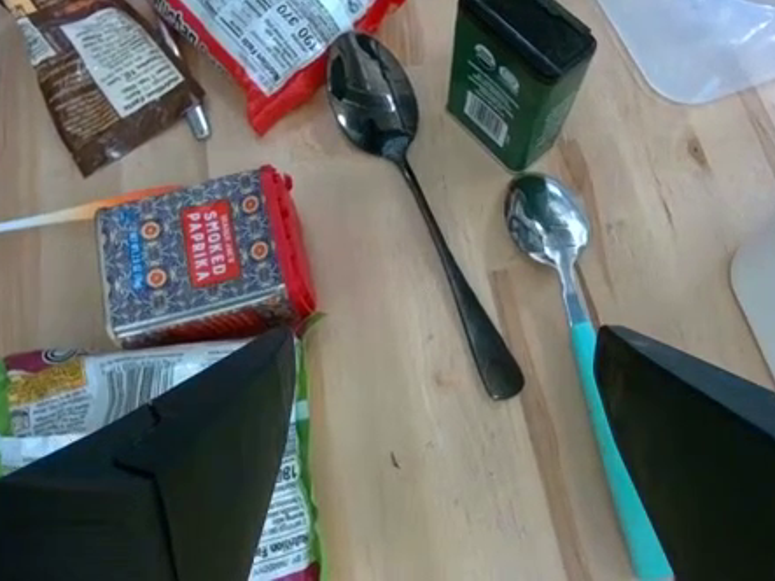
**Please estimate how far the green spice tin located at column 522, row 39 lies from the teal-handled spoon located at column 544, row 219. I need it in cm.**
That's roughly 9.0 centimeters.

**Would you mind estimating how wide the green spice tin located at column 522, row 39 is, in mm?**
Best guess: 66 millimeters.

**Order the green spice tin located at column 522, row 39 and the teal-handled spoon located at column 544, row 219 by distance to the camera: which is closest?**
Should be the green spice tin.

